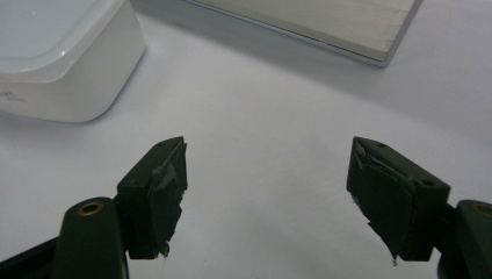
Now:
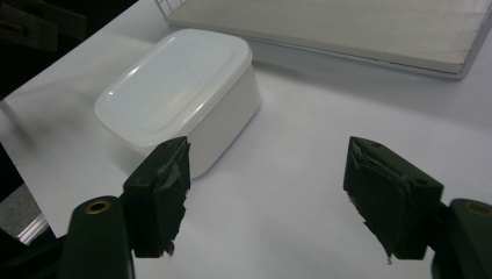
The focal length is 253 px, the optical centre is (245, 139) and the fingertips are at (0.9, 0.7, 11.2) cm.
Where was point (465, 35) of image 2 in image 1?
[392, 28]
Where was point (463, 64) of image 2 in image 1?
[387, 53]
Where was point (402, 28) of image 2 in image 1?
[341, 13]
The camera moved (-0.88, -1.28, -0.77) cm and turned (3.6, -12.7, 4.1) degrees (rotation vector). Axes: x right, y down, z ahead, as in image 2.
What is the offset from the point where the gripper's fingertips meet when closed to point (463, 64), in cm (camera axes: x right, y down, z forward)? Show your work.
Match in image 1: (387, 53)
Lens distortion: small
Without the rotation = (387, 53) rotated by (-3.6, 12.7, -4.1) degrees = (461, 44)
Disparity in y = 44 - 64 = -20 px
Pixels from centre = 44 - 139 = -95 px
Depth = (focal length * move down - pixels from centre * move ahead) / disparity = (253 * (-1.28) - (-95) * (-0.77)) / (-20) = (-323.84 - 73.15) / (-20) = -396.99 / (-20) = 19.8 cm
Right of the camera: about 17.2 cm
Down from the camera: about -5.9 cm
Offset = (right, down, depth) - fingertips = (17.2, -5.9, 19.8) - (0.9, 0.7, 11.2) = (16.3, -6.6, 8.6) cm
Between the fingers? no
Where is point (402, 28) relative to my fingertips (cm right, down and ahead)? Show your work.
Match in image 1: (341, 13)
Lens distortion: small
Without the rotation = (341, 13) rotated by (-3.6, 12.7, -4.1) degrees = (398, 10)
Disparity in y = 10 - 28 = -18 px
Pixels from centre = 10 - 139 = -129 px
Depth = (focal length * move down - pixels from centre * move ahead) / disparity = (253 * (-1.28) - (-129) * (-0.77)) / (-18) = (-323.84 - 99.33) / (-18) = -423.17 / (-18) = 23.5 cm
Right of the camera = (x - centre x) * depth / focal length = (402 - 245) * 23.5 / 253 = 14.6 cm
Down from the camera = (y - centre y) * depth / focal length = (28 - 139) * 23.5 / 253 = -10.3 cm
Offset = (right, down, depth) - fingertips = (14.6, -10.3, 23.5) - (0.9, 0.7, 11.2) = (13.7, -11.0, 12.3) cm
Between the fingers? no
